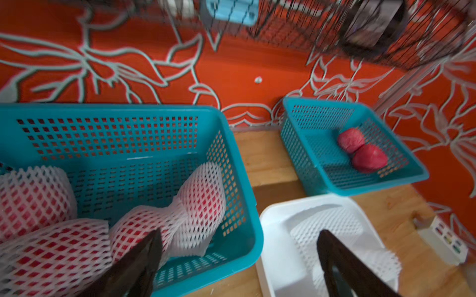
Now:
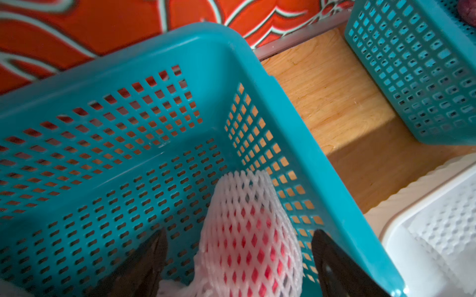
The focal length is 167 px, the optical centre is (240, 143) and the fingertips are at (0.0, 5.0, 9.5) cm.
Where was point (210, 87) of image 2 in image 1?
[206, 130]
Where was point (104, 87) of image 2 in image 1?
[161, 114]
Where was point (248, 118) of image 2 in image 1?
[218, 145]
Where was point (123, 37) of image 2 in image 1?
[175, 100]
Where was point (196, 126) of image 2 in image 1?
[192, 148]
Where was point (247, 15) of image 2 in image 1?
[232, 110]
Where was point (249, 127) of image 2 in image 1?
[217, 149]
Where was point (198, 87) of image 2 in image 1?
[201, 128]
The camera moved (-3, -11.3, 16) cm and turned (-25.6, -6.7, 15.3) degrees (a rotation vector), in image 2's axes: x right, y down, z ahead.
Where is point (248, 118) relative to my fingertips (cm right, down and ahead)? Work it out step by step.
Same point in image 1: (218, 145)
Lens distortion: small
With the camera's turn undone = (218, 145) rotated by (25.6, 6.7, -15.3) degrees = (227, 71)
Shift in y = 71 − 118 = -47 px
Pixels from centre = 71 − 143 = -72 px
Depth = (focal length × move down − pixels from centre × move ahead) / shift = (167 × (-11.3) − (-72) × 16) / (-47) = (-1887.1 − (-1152)) / (-47) = -735.1 / (-47) = 15.6 cm
Right of the camera ≈ 0.7 cm
Down from the camera ≈ -2.2 cm
From the fingertips = (right, down, depth) − fingertips = (0.7, -2.2, 15.6) − (0.0, 5.0, 9.5) = (0.7, -7.2, 6.1) cm
Between the fingers? no
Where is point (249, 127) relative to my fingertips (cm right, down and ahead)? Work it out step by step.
Same point in image 1: (217, 149)
Lens distortion: small
With the camera's turn undone = (217, 149) rotated by (25.6, 6.7, -15.3) degrees = (228, 75)
Shift in y = 75 − 127 = -52 px
Pixels from centre = 75 − 143 = -68 px
Depth = (focal length × move down − pixels from centre × move ahead) / shift = (167 × (-11.3) − (-68) × 16) / (-52) = (-1887.1 − (-1088)) / (-52) = -799.1 / (-52) = 15.4 cm
Right of the camera = (x − centre x) × depth / focal length = (249 − 240) × 15.4 / 167 = 0.8 cm
Down from the camera = (y − centre y) × depth / focal length = (127 − 143) × 15.4 / 167 = -1.5 cm
From the fingertips = (right, down, depth) − fingertips = (0.8, -1.5, 15.4) − (0.0, 5.0, 9.5) = (0.8, -6.5, 5.9) cm
Between the fingers? no
